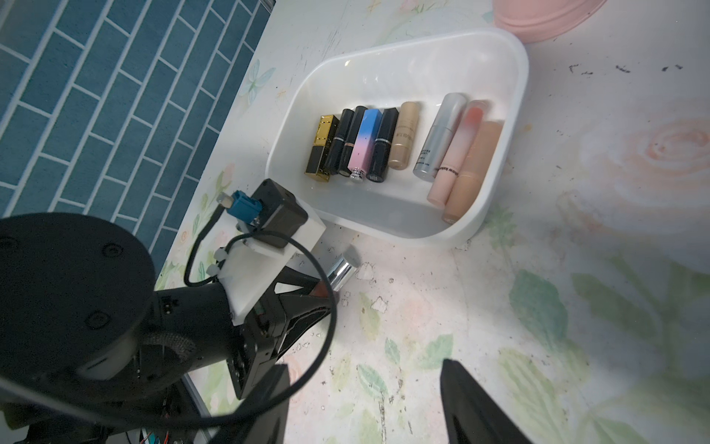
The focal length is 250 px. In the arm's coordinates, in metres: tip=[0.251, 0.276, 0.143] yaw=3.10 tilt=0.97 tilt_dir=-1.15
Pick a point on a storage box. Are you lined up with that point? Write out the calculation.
Storage box: pixel (511, 115)
Where the gripper would land, going straight down: (450, 353)
Offset right in the image: about 0.071 m
Offset up in the image: about 0.137 m
Image right, in the arm's axes = (cos(yaw), sin(yaw)) = (cos(3.10), sin(3.10)) = (-0.999, 0.042)
Image up, in the arm's axes = (-sin(yaw), cos(yaw)) = (-0.042, -0.999)
Move = offset right * image right + offset up * image up = 0.071 * (-0.999, 0.042) + 0.137 * (-0.042, -0.999) = (-0.077, -0.134) m
New position = tip + move = (0.251, 0.276) + (-0.077, -0.134) = (0.174, 0.142) m
Length of the move = sqrt((-0.077)^2 + (-0.134)^2) = 0.155 m
Lined up (within 0.02 m)? 0.155 >= 0.02, so no
